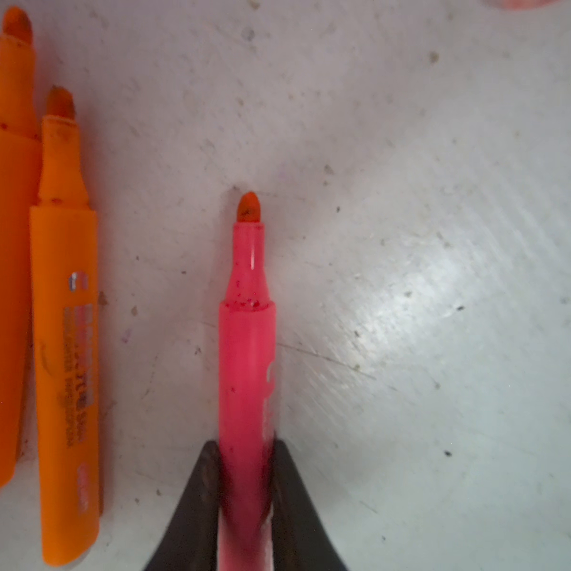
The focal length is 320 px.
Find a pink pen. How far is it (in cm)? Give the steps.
Position in the image: (248, 308)
Edges: (219, 381), (274, 382)
Size in the image = √((274 − 219)² + (382 − 381)²) = 55 px
Physical size ≈ 1.5 cm
Depth = focal length × physical size ÷ size in the image = 320 × 1.5 ÷ 55 = 8.7 cm
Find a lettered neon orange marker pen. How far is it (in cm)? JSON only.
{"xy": [64, 221], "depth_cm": 7.6}
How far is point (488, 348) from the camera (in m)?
0.09
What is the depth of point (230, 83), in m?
0.08
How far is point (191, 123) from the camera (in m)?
0.08
